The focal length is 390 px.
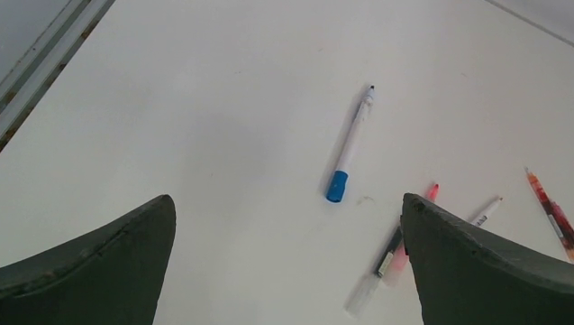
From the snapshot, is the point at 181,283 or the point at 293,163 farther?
the point at 293,163

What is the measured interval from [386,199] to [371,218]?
0.030 meters

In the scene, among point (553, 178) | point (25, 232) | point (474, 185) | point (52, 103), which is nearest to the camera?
point (25, 232)

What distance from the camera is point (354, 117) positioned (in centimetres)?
46.8

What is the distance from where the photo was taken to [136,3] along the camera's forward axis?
0.444 meters

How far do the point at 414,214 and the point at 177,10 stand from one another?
417 millimetres

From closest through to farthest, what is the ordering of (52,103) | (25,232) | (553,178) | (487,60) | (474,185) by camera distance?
1. (25,232)
2. (52,103)
3. (474,185)
4. (553,178)
5. (487,60)

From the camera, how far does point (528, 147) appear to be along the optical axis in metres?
0.532

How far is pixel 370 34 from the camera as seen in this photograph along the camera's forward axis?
0.528 meters

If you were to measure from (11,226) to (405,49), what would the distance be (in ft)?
1.634

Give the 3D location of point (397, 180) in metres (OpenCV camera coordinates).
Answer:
(0.130, 0.021, 0.453)

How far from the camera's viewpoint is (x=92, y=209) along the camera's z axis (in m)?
0.353

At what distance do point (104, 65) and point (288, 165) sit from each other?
0.726ft

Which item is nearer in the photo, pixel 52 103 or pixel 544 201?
pixel 52 103

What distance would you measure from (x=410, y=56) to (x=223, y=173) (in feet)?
1.037

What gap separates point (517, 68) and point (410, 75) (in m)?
0.205

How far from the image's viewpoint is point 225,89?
434 mm

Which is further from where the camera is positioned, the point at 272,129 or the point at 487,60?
the point at 487,60

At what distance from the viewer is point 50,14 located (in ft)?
1.409

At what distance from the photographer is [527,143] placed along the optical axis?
0.536 m

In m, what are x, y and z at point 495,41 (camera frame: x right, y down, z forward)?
(0.328, -0.191, 0.599)

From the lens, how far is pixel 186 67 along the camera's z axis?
1.417ft

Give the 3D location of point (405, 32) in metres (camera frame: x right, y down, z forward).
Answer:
(0.170, -0.186, 0.549)
